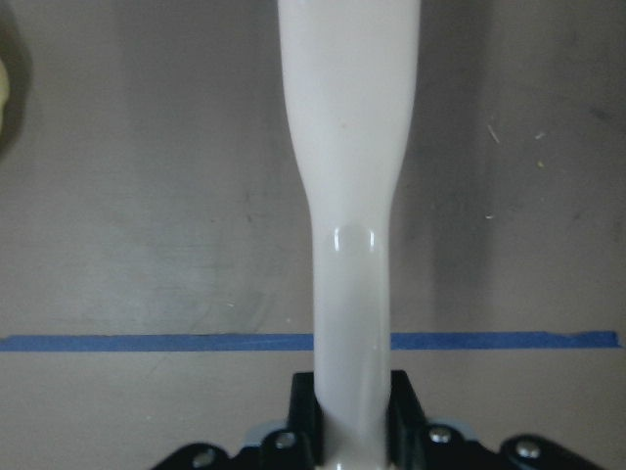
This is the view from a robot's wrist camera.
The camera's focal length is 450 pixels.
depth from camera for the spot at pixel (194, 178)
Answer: 22.2 centimetres, roughly.
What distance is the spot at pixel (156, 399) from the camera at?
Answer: Roughly 25.5 centimetres from the viewpoint.
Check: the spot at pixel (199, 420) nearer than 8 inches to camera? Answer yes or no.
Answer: no
